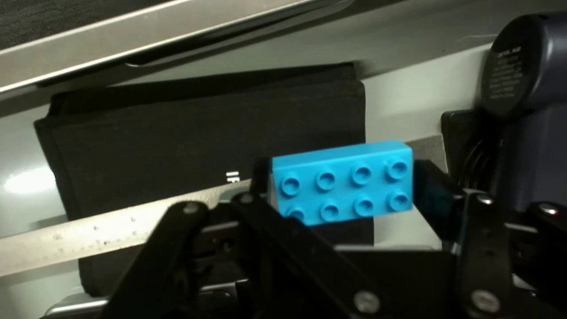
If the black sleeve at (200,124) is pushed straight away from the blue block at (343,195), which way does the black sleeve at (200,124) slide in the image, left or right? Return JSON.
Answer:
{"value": "left"}
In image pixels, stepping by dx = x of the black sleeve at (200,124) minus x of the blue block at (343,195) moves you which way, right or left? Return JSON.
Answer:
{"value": "left"}
